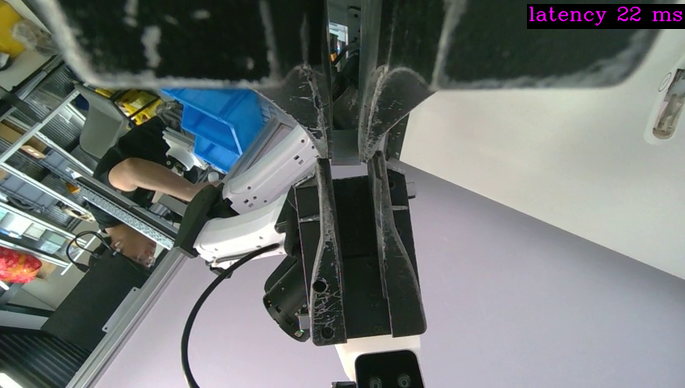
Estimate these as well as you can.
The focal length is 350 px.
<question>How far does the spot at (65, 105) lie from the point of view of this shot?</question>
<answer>339.1 cm</answer>
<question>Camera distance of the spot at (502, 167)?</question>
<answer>63.9 cm</answer>
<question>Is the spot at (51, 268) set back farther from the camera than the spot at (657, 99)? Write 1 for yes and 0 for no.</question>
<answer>1</answer>
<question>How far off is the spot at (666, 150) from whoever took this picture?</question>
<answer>45.5 cm</answer>
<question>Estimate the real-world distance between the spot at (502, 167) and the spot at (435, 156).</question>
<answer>12.8 cm</answer>
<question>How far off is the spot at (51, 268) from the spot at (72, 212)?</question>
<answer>64.1 cm</answer>
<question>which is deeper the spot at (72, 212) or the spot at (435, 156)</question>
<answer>the spot at (72, 212)</answer>
